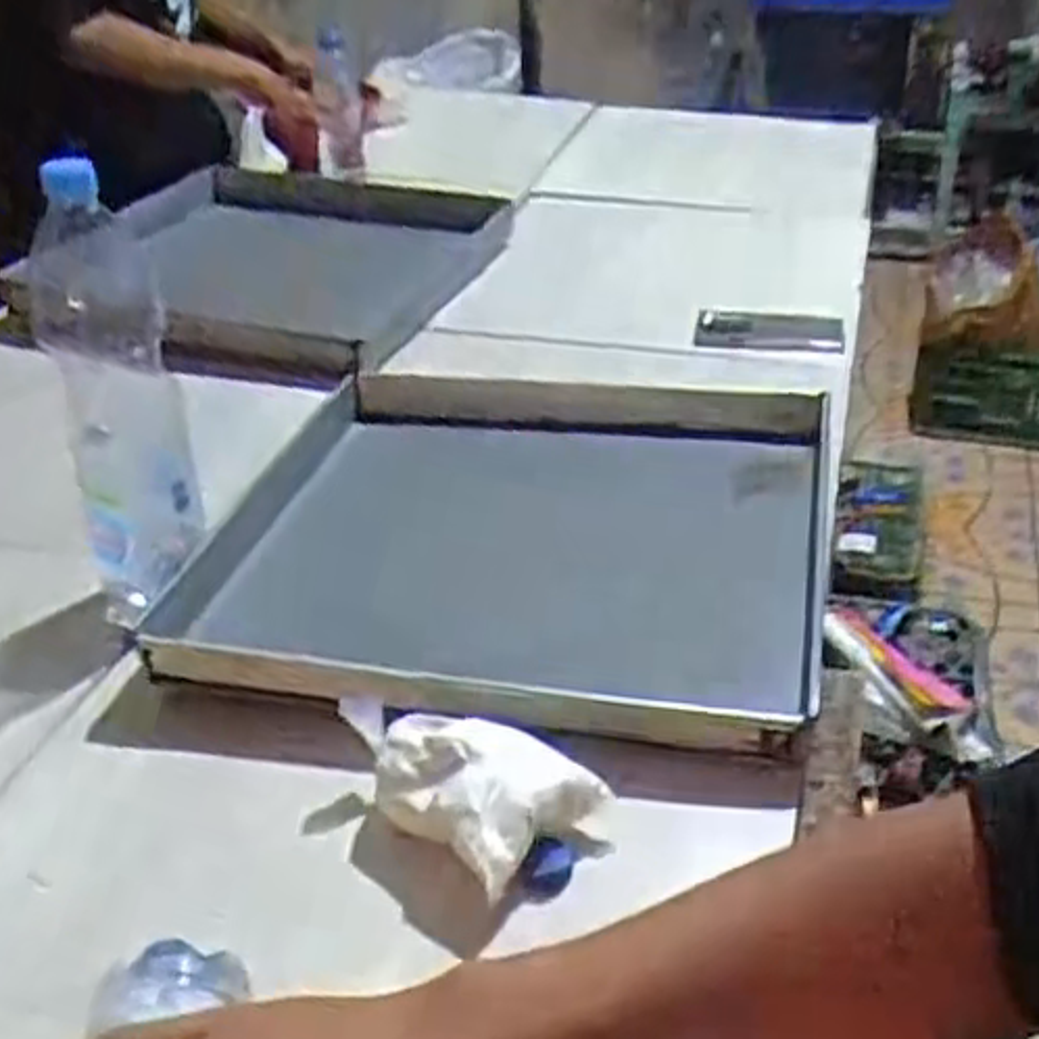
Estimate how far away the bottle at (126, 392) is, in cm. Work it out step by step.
Edges: (55, 157), (162, 593)
True size ≈ 31.9 cm
Size in pixels = √((162 − 55)² + (593 − 157)²) = 449 px
Focal length ≈ 1210 px
Depth = focal length × true size / size in pixels = 1210 × 31.9 / 449 = 86.0 cm
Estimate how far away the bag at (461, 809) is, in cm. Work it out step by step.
Edges: (339, 699), (531, 852)
True size ≈ 14.4 cm
Size in pixels = √((531 − 339)² + (852 − 699)²) = 246 px
Depth = focal length × true size / size in pixels = 1210 × 14.4 / 246 = 70.8 cm
